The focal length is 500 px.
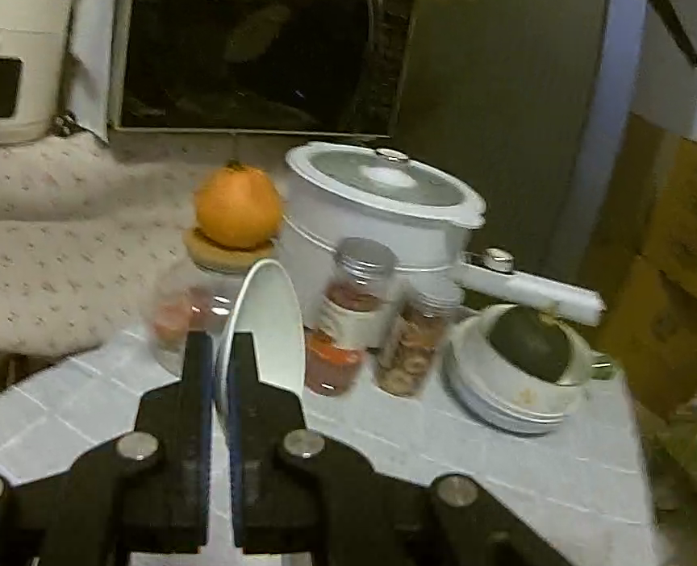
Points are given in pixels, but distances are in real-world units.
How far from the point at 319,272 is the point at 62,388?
27.8cm

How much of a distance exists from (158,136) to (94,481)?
587mm

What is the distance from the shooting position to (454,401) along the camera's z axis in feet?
1.736

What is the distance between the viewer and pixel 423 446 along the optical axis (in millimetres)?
454

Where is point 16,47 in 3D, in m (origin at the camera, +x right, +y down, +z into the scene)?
(-0.360, -0.263, 0.415)

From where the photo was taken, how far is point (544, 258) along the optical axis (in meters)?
0.804

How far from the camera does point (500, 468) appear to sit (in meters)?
0.450

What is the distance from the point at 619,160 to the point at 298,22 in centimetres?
54.3

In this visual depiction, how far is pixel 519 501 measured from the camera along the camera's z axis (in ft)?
1.362

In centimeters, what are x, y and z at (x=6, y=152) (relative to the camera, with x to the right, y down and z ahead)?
(-39.1, -14.7, 45.9)

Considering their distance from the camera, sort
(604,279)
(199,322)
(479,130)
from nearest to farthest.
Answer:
(199,322) < (479,130) < (604,279)

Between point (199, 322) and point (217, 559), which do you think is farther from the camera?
point (199, 322)

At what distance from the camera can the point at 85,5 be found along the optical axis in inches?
18.99

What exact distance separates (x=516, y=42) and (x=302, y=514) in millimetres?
874

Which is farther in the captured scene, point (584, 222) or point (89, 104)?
point (584, 222)

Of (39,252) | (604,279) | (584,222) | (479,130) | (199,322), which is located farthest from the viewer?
(604,279)

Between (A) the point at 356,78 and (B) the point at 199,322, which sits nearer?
(B) the point at 199,322

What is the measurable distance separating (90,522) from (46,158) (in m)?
0.568

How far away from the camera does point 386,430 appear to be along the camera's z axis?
0.462 meters

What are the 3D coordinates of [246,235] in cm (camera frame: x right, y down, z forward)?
(-8.7, -4.0, 41.5)

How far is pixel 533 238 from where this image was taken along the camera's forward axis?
2.667 feet

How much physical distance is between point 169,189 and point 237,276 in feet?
0.847

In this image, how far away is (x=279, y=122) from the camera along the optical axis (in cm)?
63.4
